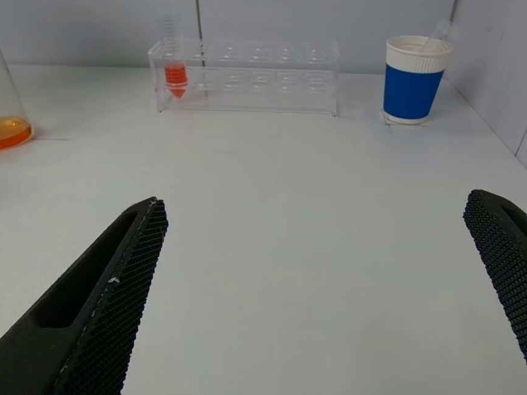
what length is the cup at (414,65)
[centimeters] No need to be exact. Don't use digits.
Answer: Eleven centimetres.
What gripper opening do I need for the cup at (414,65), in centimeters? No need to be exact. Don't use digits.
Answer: Six centimetres.
